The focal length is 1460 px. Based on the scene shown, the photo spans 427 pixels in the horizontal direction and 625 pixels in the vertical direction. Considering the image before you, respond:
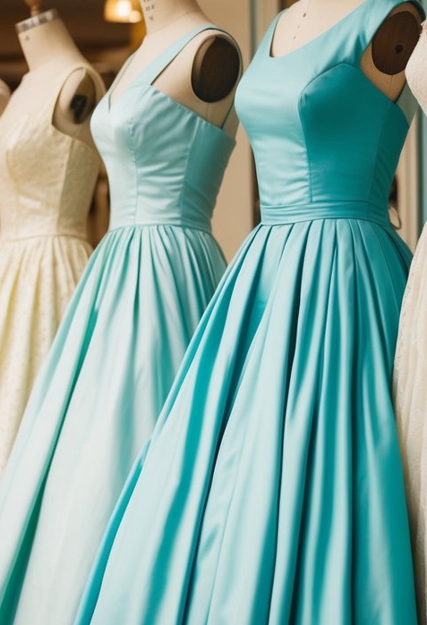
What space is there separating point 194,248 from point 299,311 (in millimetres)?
609

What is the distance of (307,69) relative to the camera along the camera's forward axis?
2480 millimetres

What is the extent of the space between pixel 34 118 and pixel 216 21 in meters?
1.24

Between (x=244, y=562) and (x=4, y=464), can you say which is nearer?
(x=244, y=562)

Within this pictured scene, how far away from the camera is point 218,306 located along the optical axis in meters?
2.56

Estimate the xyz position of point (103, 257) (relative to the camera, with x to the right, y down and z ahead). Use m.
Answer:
(-0.23, -0.11, 3.04)

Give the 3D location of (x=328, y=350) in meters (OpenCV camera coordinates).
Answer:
(0.18, 0.06, 2.34)

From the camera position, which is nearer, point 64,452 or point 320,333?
point 320,333

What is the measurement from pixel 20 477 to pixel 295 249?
2.63ft

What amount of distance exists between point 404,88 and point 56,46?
3.85 feet

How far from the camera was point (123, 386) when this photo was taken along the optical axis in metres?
2.82

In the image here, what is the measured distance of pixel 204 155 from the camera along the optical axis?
2.96 meters

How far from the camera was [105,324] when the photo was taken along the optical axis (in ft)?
9.62

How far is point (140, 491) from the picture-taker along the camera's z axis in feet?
8.15

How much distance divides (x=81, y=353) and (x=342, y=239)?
2.38ft

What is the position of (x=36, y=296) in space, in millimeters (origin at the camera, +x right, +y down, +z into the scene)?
(-405, -37, 3341)

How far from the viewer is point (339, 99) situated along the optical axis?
8.08 feet

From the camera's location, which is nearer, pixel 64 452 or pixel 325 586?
pixel 325 586

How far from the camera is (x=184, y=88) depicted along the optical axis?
9.56 ft

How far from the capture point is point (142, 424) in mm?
2812

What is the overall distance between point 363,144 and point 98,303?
747 millimetres
